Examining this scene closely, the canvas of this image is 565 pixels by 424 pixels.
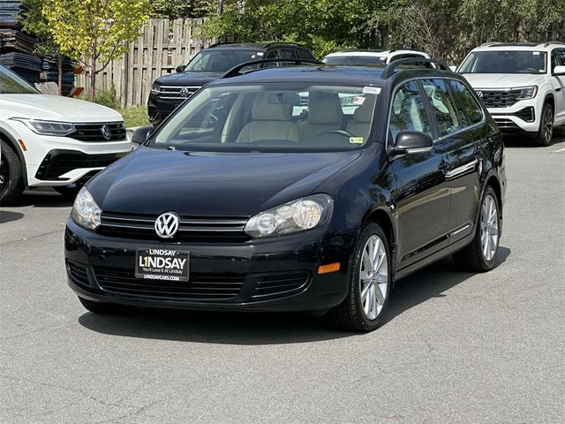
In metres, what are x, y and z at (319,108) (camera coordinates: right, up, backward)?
(0.25, 0.70, -8.05)

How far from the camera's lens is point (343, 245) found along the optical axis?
22.4 feet

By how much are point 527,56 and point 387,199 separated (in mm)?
15768

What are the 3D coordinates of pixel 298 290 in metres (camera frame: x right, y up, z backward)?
(0.09, -0.44, -6.70)

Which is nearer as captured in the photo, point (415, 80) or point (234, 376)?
point (234, 376)

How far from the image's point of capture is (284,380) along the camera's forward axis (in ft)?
19.9

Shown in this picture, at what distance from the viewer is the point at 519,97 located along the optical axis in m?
21.1

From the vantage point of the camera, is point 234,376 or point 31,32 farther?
point 31,32

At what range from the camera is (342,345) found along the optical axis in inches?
269

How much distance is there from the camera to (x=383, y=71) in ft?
27.6

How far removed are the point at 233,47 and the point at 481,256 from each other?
587 inches

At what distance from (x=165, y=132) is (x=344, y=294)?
219 cm

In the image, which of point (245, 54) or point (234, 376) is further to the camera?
point (245, 54)

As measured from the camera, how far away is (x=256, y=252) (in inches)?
259

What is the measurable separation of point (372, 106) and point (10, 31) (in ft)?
69.3

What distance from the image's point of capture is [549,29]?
100 feet

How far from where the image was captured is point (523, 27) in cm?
3017

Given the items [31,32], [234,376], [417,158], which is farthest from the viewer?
[31,32]

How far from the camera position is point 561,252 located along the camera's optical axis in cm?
1020

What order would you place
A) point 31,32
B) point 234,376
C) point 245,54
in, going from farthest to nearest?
point 31,32 > point 245,54 > point 234,376

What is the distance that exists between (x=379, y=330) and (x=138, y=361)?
158cm

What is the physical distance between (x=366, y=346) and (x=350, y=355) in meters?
0.24

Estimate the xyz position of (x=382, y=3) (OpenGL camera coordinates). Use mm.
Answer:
(2539, 5268, -30391)
